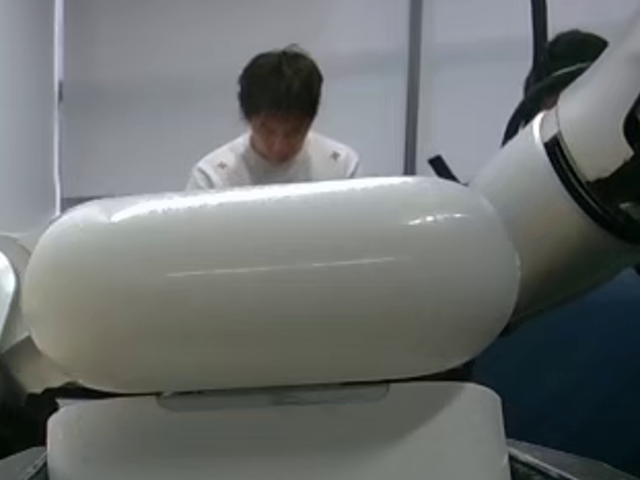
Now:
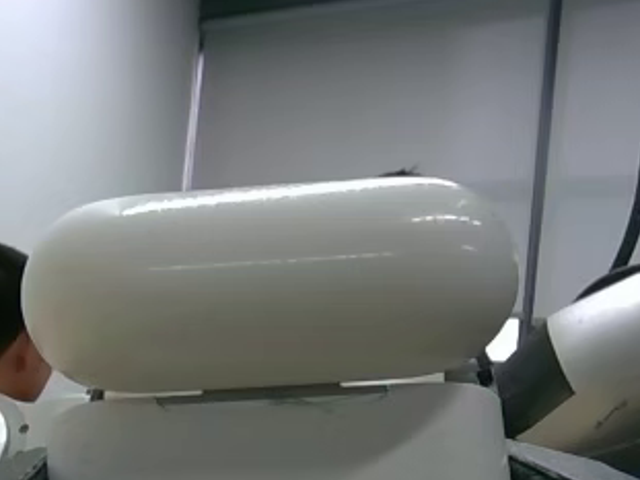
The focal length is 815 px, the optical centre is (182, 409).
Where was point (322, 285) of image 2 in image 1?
moved
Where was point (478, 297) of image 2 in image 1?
on the gripper
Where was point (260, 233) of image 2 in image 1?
moved
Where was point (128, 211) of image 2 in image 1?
moved
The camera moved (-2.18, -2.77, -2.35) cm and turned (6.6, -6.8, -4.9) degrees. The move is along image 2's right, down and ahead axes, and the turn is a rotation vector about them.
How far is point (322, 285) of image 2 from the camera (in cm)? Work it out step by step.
Match in image 1: it moved, so can't triangulate
Depth by eye ≈ 8.2 cm
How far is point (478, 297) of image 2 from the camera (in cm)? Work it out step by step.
Match in image 1: it moves with the camera, so can't triangulate
Depth by eye ≈ 8.2 cm
